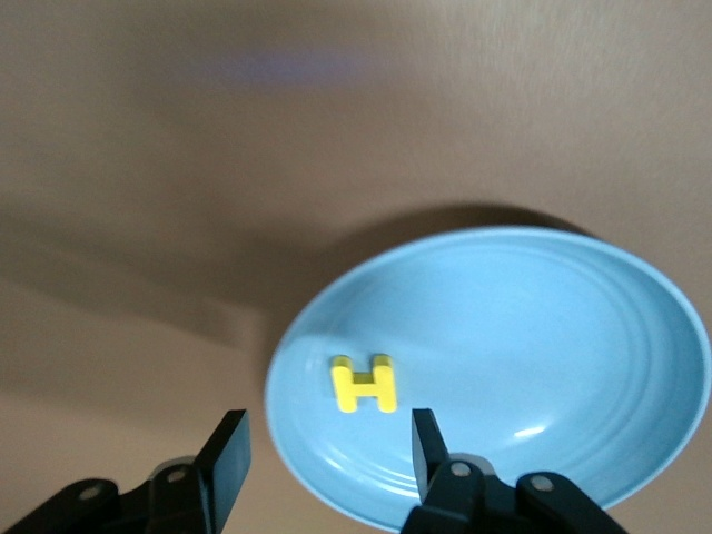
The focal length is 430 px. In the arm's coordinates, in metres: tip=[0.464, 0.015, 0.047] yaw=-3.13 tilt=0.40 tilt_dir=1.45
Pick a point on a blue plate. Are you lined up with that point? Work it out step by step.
Blue plate: at (554, 355)
Spot straight below the gripper: (340, 346)
Offset right in the picture ≈ 0.103 m
Offset up in the picture ≈ -0.005 m
Picture right, in the arm's axes = (cos(yaw), sin(yaw)) = (cos(-3.13), sin(-3.13)) = (-1.000, -0.012)
Picture up, in the arm's axes = (-sin(yaw), cos(yaw)) = (0.012, -1.000)
Move = offset right × picture right + offset up × picture up = 0.103 × (-1.000, -0.012) + (-0.005) × (0.012, -1.000) = (-0.103, 0.004) m
Target = tip + move = (0.464, 0.015) + (-0.103, 0.004) = (0.361, 0.019) m
Length of the move = √((-0.103)² + 0.004²) = 0.103 m
Lined up (within 0.02 m)? 0.103 ≥ 0.02, so no
